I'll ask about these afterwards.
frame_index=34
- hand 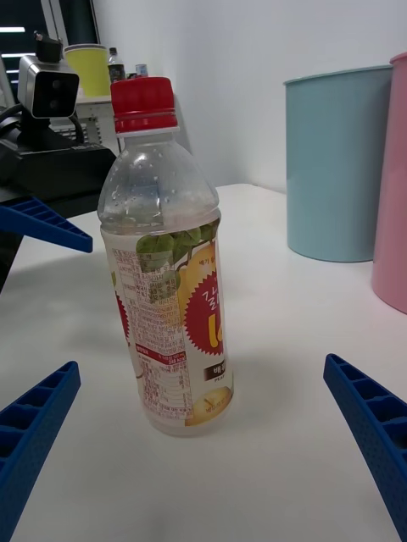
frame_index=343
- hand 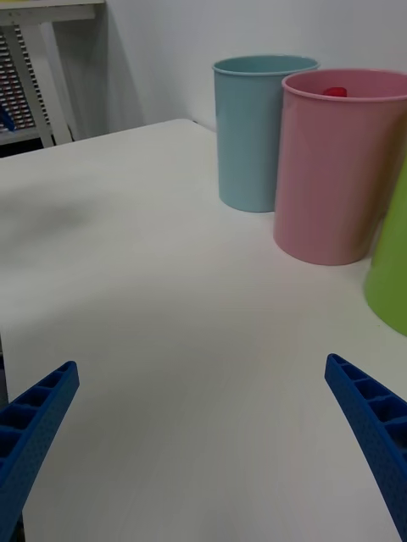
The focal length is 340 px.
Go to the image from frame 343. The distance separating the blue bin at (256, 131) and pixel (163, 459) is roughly 446 millimeters.
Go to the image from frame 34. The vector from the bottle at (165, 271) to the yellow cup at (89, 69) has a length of 1669 millimeters.
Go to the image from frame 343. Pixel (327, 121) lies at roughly 354 millimeters from the camera.
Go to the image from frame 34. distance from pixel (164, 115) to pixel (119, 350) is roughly 217 millimeters
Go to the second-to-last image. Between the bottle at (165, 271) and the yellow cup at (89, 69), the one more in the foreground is the bottle.
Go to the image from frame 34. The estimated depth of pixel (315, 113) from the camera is 376 millimeters.
